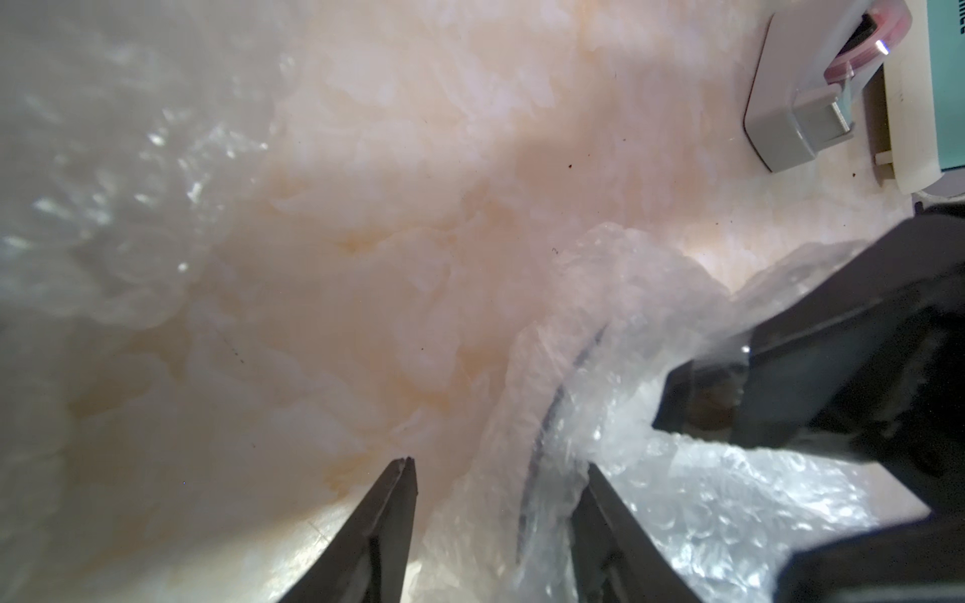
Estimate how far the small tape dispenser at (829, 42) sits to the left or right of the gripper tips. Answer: Should be 8.3 in to the right.
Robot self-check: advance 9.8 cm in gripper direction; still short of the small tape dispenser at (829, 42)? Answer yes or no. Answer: Yes.
